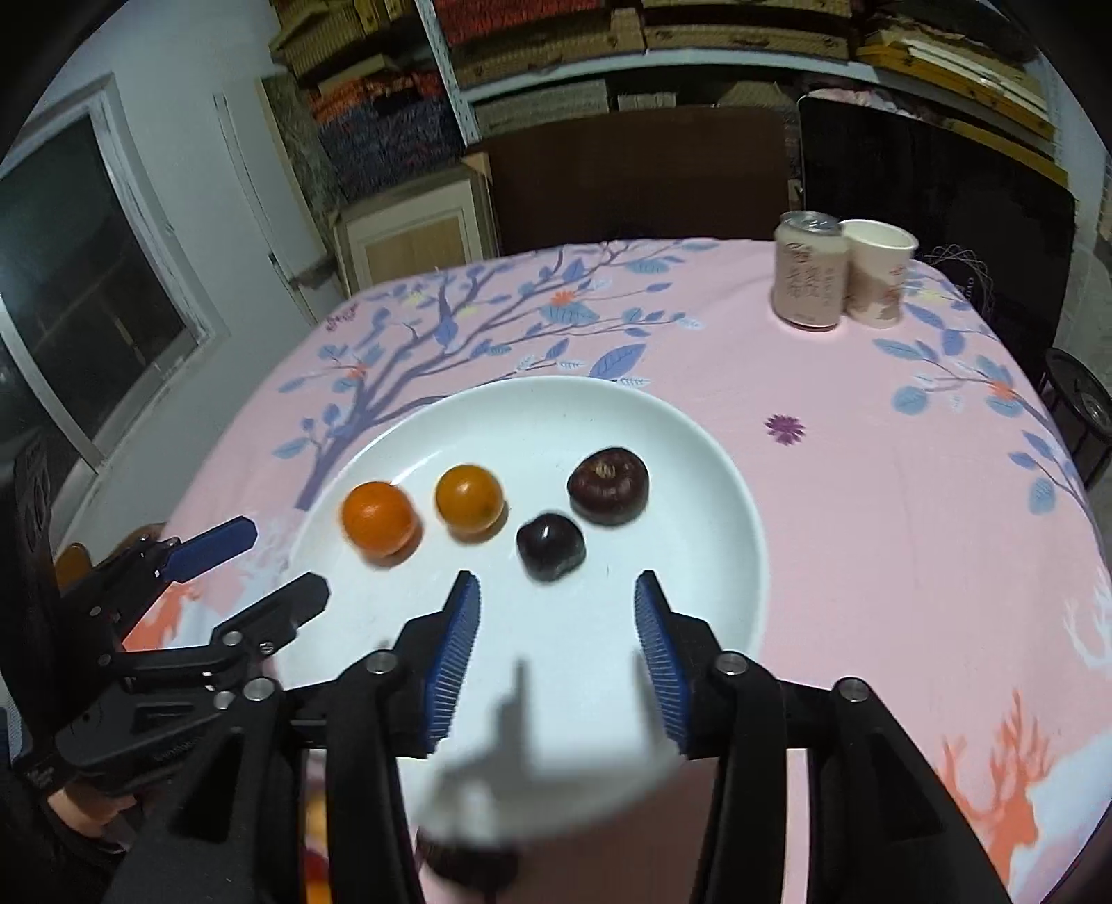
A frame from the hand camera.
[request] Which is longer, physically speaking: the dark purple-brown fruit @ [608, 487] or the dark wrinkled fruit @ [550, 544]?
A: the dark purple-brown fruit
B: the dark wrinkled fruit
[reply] A
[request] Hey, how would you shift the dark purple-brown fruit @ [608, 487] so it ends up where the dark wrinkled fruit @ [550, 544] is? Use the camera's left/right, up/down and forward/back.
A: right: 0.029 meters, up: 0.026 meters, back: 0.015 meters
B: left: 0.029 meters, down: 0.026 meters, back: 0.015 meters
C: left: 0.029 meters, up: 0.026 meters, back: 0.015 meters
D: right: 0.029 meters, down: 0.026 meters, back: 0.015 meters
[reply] B
